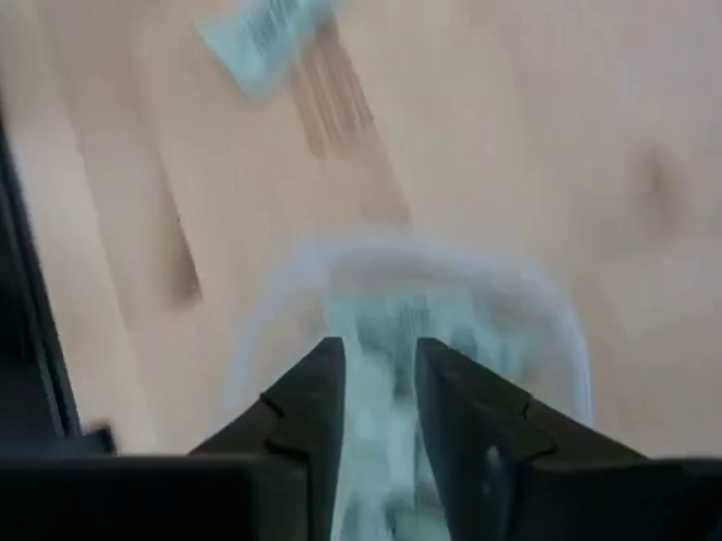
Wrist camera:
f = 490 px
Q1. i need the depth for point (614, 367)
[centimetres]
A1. Estimated at 15.3cm.

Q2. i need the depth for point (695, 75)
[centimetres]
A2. Estimated at 14.8cm.

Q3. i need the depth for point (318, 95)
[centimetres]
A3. Estimated at 18.9cm.

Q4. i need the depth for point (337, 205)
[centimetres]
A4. Estimated at 18.6cm.

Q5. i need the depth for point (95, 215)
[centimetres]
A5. Estimated at 22.8cm.

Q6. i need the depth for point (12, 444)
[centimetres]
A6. Estimated at 24.3cm.

